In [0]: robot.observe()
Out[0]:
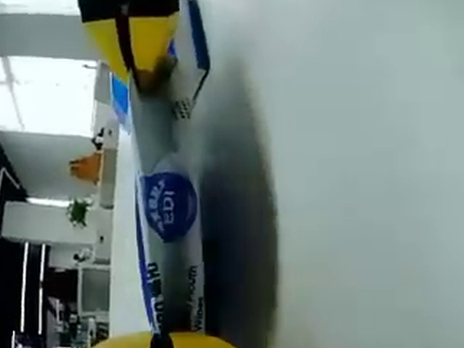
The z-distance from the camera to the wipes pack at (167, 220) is 5.1 inches.
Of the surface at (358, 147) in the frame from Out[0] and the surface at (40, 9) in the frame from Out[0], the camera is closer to the surface at (358, 147) in the frame from Out[0].
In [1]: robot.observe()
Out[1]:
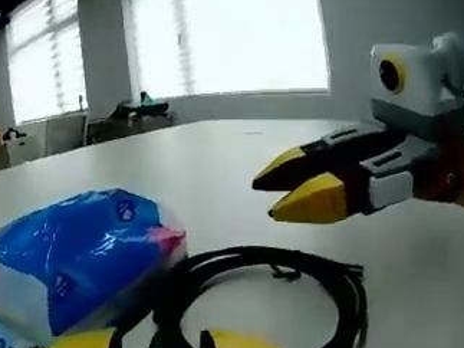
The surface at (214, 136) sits 41.8 inches from the camera.
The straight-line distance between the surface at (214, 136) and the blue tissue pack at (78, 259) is 36.3 inches.
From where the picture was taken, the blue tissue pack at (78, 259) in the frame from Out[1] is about 6.2 inches away.
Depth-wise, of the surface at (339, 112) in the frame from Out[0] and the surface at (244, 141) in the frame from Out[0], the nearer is the surface at (339, 112) in the frame from Out[0].
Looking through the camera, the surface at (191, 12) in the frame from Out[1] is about 90.3 inches away.
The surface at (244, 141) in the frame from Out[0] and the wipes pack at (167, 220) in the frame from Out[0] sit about 2.7 inches from each other.
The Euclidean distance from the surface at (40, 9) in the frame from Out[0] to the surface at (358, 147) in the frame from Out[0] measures 118.6 inches.
